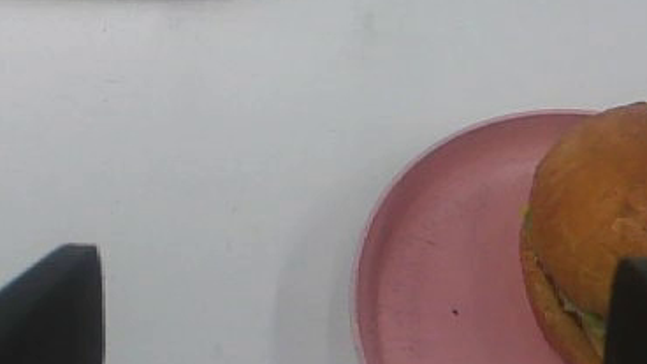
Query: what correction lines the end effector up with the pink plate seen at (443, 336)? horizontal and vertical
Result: right 3.8 cm; down 16.5 cm
